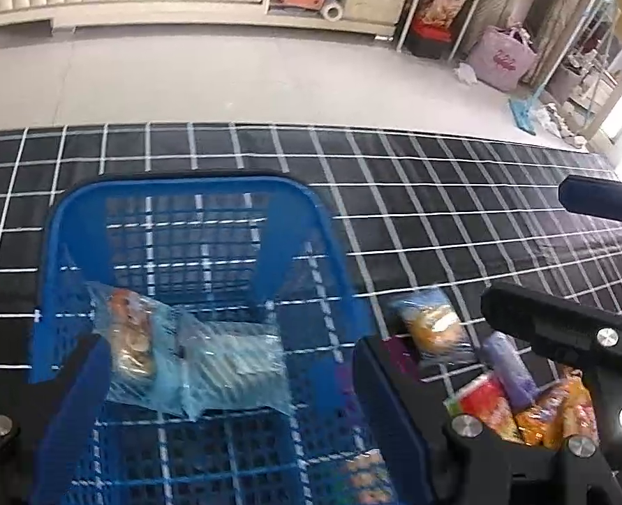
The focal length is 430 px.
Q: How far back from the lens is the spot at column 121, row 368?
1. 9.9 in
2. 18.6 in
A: 1
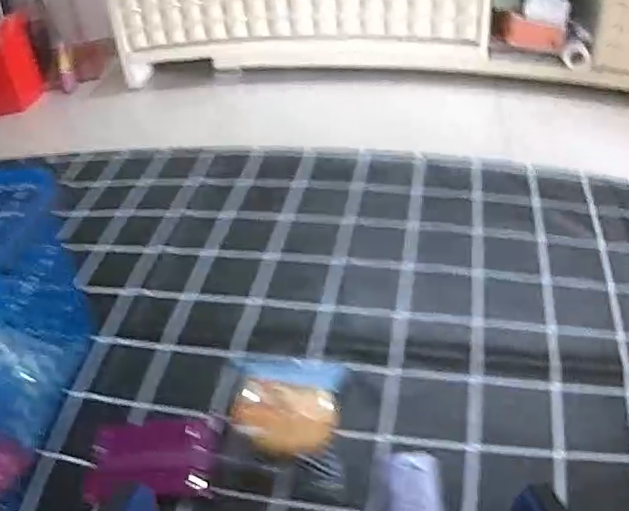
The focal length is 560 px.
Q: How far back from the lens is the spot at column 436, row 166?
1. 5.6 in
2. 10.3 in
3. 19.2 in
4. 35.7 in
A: 3
